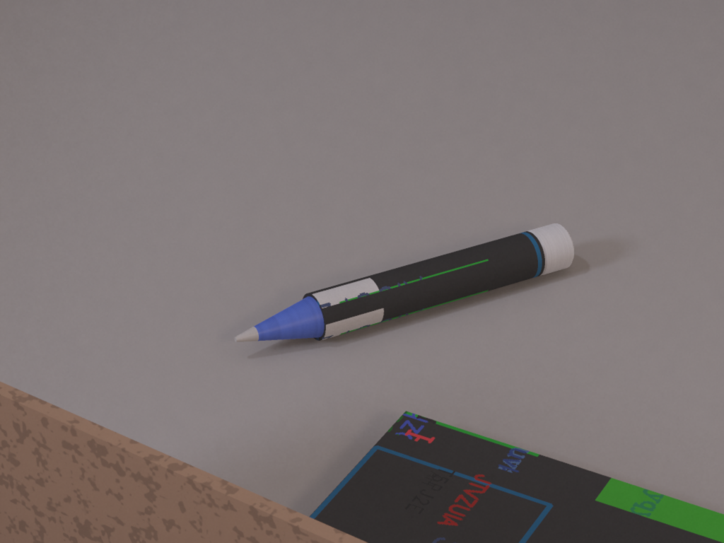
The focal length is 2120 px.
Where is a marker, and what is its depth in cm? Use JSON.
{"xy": [419, 286], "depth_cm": 78.7}
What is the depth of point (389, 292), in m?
0.782
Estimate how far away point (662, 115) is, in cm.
94.5
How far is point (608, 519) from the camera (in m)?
0.673
